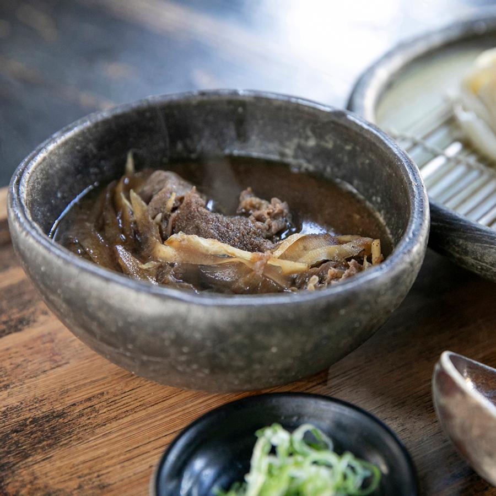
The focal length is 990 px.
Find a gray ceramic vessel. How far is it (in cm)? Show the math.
Pixel: (217, 318)
Edges: (12, 236), (425, 242)
Size in pixels = √((425 - 12)² + (242 - 236)²) = 413 px
Actual size ≈ 13.3 cm
Depth = focal length × actual size / size in pixels = 990 × 13.3 / 413 = 31.9 cm
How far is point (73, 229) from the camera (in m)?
0.37
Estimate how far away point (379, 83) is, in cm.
46.4
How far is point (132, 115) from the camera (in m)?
0.39
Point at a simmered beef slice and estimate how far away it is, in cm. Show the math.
Pixel: (217, 225)
Edges: (174, 211), (271, 243)
Size in pixels = √((271 - 174)² + (243 - 211)²) = 102 px
Actual size ≈ 3.7 cm
Depth = focal length × actual size / size in pixels = 990 × 3.7 / 102 = 35.9 cm
